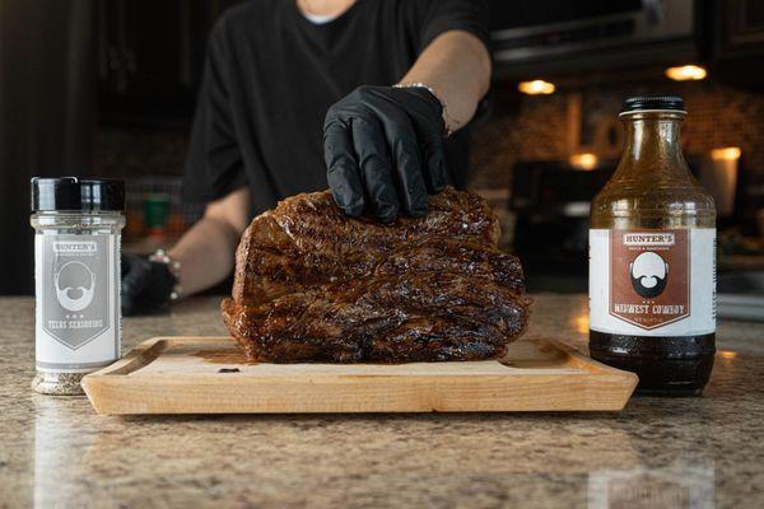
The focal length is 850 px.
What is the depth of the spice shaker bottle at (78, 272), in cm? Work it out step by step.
Edges: (77, 176), (77, 394)
Actual size ≈ 20.8 cm
Size in pixels = 394 − 176 = 218 px
Depth = focal length × actual size ÷ size in pixels = 850 × 20.8 ÷ 218 = 81.1 cm
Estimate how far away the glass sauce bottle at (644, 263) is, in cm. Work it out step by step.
Edges: (653, 96), (651, 393)
Actual size ≈ 27.6 cm
Size in pixels = √((653 − 651)² + (393 − 96)²) = 297 px
Depth = focal length × actual size ÷ size in pixels = 850 × 27.6 ÷ 297 = 79.0 cm
